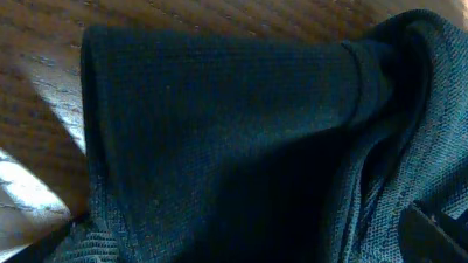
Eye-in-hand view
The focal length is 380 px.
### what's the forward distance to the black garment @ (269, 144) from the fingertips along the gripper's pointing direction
0.7 cm

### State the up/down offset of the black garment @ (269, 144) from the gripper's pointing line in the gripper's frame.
Up by 1.8 cm

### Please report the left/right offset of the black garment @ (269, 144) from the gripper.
Right by 0.3 cm

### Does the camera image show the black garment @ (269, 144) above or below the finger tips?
Above

